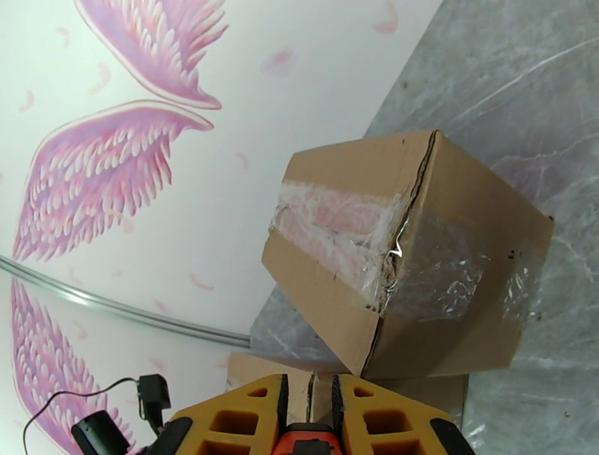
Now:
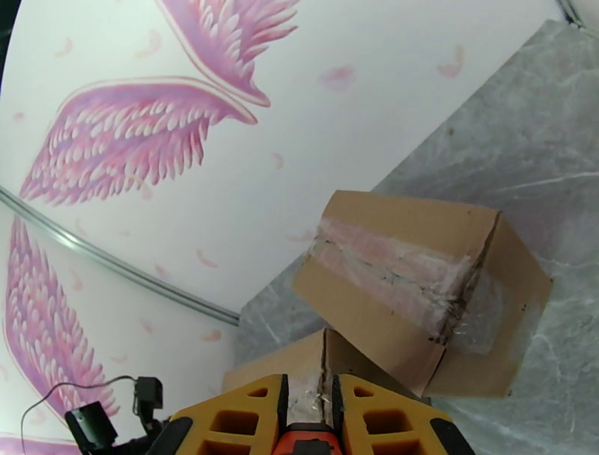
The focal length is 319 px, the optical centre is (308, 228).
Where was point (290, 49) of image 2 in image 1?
[226, 47]
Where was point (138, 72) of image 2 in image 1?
[95, 107]
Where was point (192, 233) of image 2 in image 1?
[180, 257]
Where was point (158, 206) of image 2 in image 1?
[141, 237]
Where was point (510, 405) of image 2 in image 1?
[545, 330]
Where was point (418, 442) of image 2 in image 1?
on the gripper
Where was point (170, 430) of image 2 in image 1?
on the gripper
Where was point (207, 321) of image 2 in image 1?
[218, 348]
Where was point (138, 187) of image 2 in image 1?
[119, 221]
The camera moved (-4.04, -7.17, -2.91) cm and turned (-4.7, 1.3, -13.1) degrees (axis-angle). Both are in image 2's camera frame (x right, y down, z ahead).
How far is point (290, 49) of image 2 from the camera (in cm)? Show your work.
In image 1: (226, 47)
Lens distortion: too large to triangulate
Depth by eye ≈ 45.1 cm
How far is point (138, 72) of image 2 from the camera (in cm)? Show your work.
In image 1: (95, 107)
Lens distortion: too large to triangulate
Depth by eye ≈ 46.1 cm
